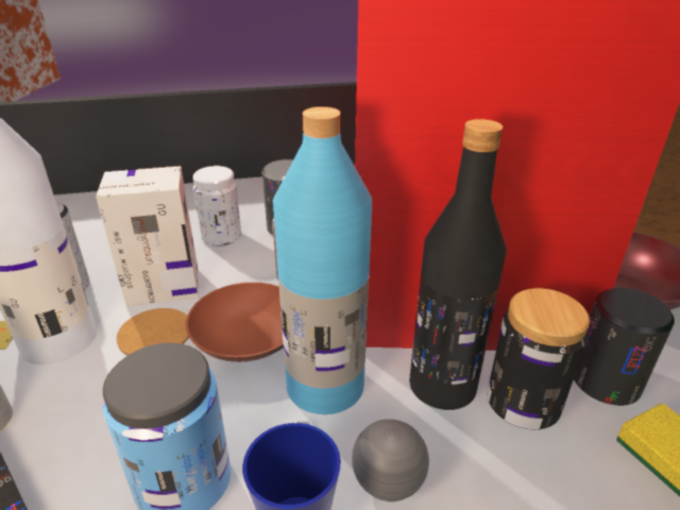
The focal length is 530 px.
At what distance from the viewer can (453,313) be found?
0.497 meters

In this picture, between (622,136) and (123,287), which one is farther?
(123,287)

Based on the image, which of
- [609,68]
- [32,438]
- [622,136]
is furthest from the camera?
[32,438]

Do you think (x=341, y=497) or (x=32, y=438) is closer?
(x=341, y=497)

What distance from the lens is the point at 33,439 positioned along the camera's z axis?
0.534 m

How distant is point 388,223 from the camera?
1.814ft

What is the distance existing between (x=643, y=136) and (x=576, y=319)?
181 millimetres

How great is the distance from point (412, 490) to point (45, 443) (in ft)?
1.200

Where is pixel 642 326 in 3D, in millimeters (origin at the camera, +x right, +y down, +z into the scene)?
(295, 70, 516)

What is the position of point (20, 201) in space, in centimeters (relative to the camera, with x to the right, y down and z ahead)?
(-31.4, -5.3, 52.1)

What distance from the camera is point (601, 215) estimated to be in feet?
1.770

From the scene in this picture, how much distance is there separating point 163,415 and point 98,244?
0.536 m

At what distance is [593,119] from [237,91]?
0.655 metres

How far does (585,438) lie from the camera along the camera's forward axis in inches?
21.21

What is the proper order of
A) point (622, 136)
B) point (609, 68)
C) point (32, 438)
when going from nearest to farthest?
point (609, 68) < point (622, 136) < point (32, 438)

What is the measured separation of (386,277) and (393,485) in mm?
223

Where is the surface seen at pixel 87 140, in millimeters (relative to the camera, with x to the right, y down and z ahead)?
(-452, -204, 948)

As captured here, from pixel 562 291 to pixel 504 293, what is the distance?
6.4 cm

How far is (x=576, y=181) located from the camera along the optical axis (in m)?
0.520

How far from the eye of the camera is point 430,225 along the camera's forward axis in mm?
553

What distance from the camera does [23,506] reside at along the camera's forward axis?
45.3 cm

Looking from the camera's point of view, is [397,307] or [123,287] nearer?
[397,307]

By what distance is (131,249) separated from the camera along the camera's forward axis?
0.667 meters
